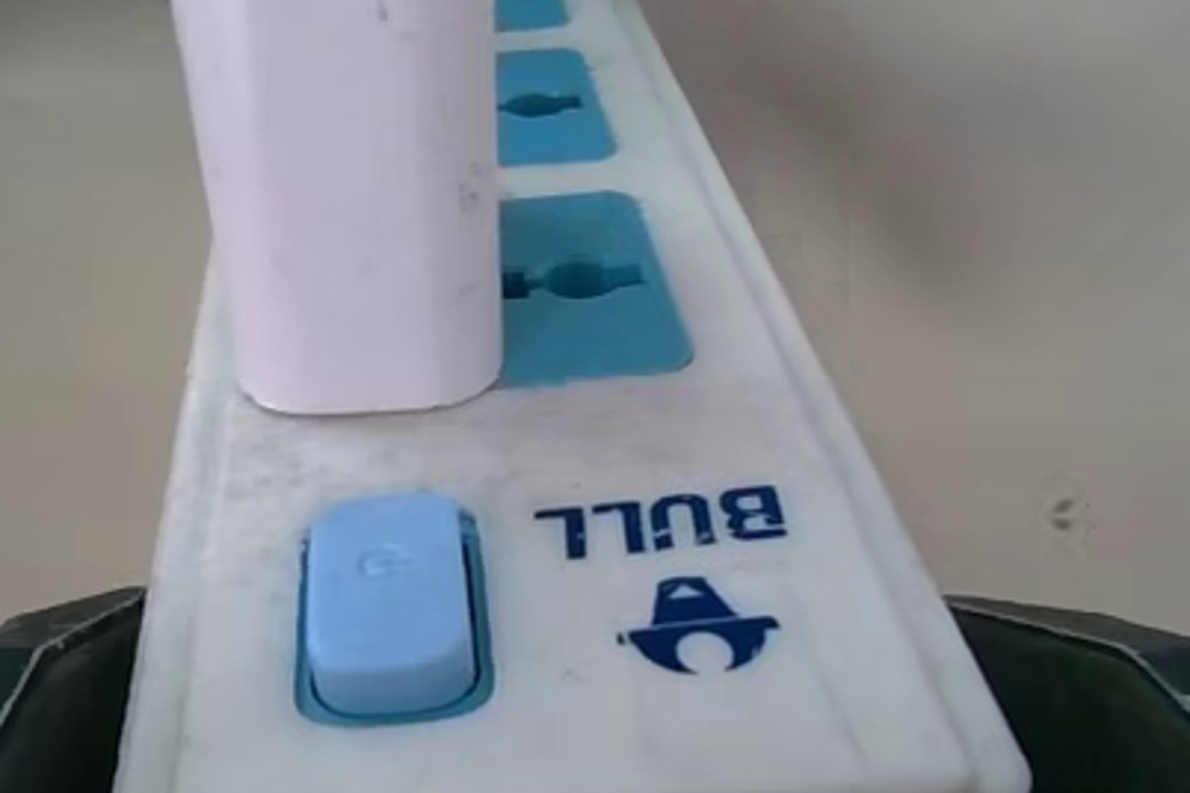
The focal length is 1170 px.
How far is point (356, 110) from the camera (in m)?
0.080
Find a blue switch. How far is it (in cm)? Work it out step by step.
Pixel: (392, 602)
Edges: (303, 606), (478, 606)
Size in pixels = 478 - 303 = 175 px
Real size: about 1.1 cm
Distance from the camera = focal length * real size / size in pixels = 1170 * 1.1 / 175 = 7.4 cm
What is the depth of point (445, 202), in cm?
8.6
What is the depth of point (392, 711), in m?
0.073
